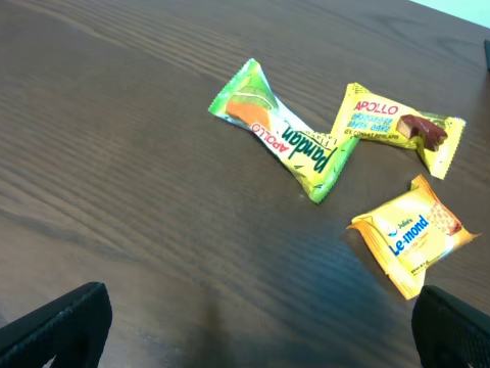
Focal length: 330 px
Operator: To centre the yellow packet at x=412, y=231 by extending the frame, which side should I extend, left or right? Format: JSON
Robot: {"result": "right"}
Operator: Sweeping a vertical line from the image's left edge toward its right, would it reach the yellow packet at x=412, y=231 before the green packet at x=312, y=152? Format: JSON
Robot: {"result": "no"}
